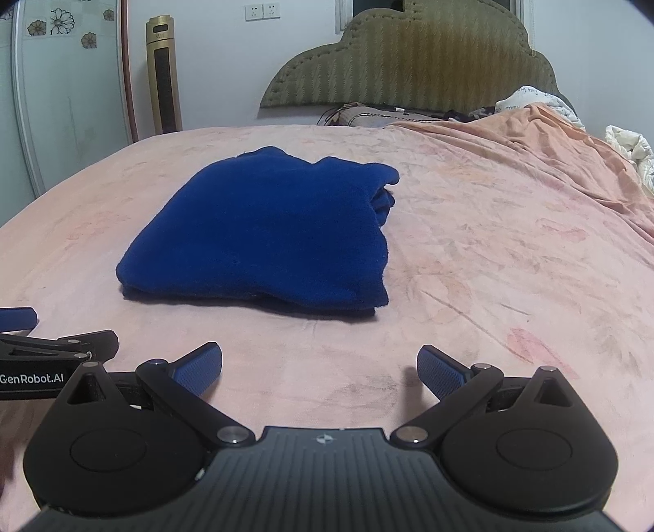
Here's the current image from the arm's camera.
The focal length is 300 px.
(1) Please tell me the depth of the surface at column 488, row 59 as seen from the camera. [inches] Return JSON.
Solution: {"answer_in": 47.2}
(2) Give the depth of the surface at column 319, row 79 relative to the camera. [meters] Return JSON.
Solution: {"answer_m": 1.273}
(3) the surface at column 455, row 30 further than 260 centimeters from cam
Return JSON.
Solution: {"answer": false}
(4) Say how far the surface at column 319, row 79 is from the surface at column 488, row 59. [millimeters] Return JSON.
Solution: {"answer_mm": 971}
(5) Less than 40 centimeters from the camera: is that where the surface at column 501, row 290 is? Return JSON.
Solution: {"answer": true}
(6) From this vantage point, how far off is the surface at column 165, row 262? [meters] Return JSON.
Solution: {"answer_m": 0.200}
